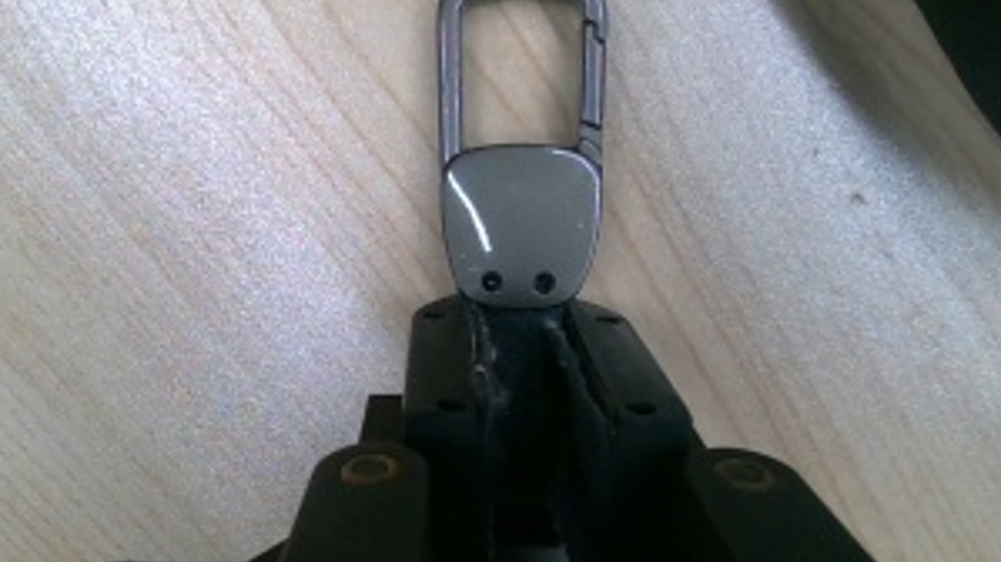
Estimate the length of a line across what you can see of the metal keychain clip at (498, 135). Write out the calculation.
Real span: about 2.1 cm
Edge pixels: (440, 135), (600, 135)
Span in the image = 600 - 440 = 160 px
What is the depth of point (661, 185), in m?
0.10
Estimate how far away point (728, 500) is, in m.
0.07
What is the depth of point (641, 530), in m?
0.07
